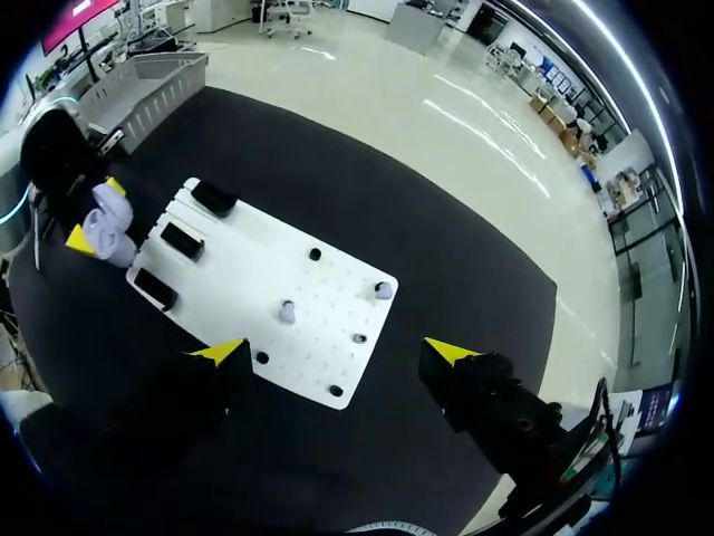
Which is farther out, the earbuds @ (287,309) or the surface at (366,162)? Probably the surface at (366,162).
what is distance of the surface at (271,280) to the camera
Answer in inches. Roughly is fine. That's 9 in.
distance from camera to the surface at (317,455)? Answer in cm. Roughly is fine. It's 19 cm away.
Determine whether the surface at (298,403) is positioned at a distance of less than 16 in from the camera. yes
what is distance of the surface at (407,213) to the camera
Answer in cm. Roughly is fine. Somewhere near 31 cm.
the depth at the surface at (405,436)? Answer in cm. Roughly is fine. 22 cm, roughly.
